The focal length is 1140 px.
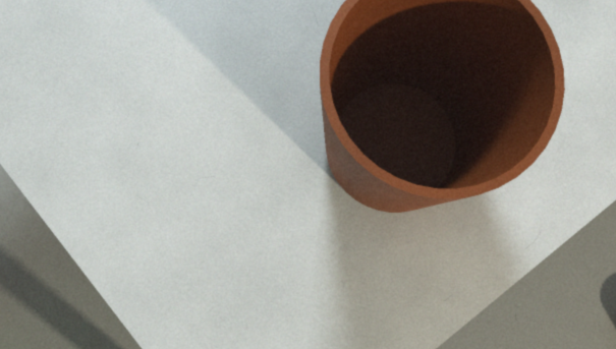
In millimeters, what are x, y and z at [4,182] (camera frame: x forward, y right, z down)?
(656, -174, 5)

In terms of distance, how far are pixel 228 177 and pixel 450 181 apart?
8.4 cm

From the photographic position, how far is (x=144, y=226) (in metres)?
0.426

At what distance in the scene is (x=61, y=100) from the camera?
43.2cm

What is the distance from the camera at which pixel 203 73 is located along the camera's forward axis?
43.9cm

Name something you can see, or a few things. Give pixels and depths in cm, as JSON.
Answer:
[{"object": "cup", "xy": [437, 85], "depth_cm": 43.0}]

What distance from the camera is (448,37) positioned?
15.54 inches

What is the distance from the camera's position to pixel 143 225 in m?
0.426

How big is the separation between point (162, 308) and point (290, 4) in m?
0.128

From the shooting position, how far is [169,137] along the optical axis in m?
0.433

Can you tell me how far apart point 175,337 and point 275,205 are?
0.062 m

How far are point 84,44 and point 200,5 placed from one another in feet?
0.155

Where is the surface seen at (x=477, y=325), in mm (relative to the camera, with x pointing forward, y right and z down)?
(662, 98, 88)

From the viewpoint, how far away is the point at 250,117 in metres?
0.437

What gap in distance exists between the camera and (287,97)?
44.0 cm
